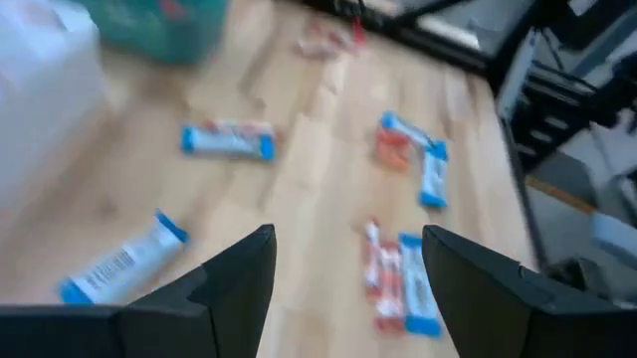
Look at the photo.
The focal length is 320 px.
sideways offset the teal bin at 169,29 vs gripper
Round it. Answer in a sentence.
The sideways correction needed to align the end effector with the teal bin at 169,29 is 17 cm to the left.
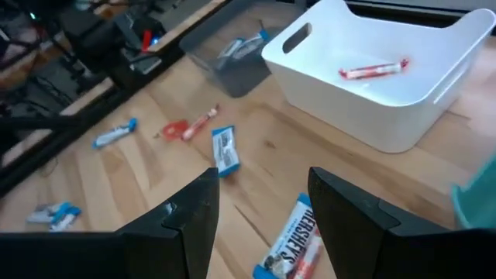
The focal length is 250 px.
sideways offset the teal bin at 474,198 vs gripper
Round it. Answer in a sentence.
The sideways correction needed to align the end effector with the teal bin at 474,198 is 15 cm to the right.
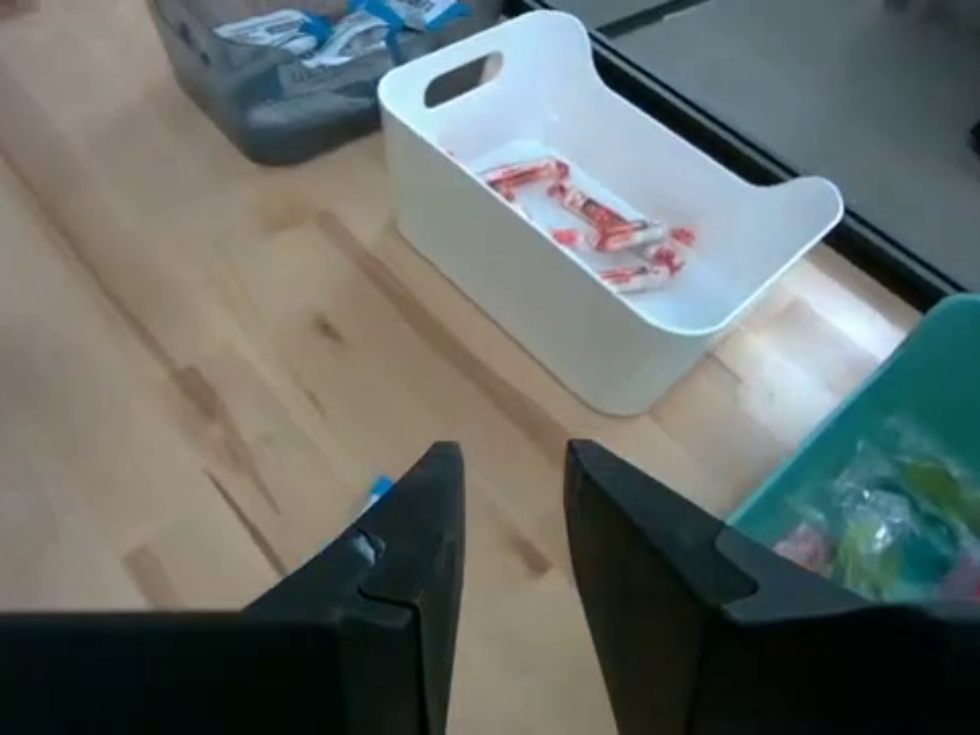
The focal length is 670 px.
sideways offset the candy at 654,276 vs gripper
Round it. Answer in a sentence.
The sideways correction needed to align the end effector with the candy at 654,276 is 9 cm to the right.
